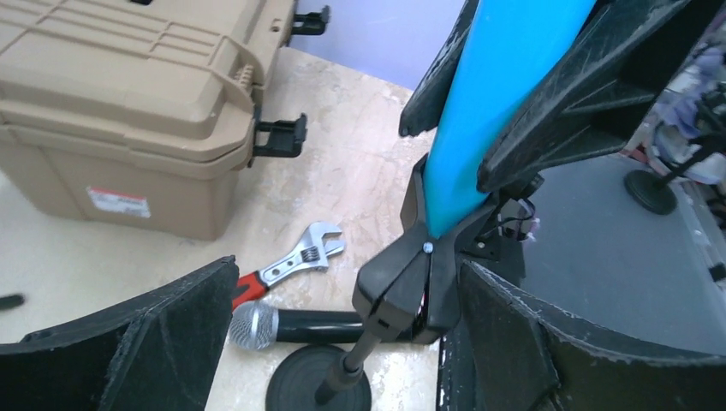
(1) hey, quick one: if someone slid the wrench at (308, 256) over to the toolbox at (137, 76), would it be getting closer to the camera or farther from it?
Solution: closer
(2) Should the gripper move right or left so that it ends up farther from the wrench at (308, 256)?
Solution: right
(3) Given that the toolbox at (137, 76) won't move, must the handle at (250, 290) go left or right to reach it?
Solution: left
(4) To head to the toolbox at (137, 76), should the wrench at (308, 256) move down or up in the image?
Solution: up
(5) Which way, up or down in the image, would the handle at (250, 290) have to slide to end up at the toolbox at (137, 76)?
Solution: up
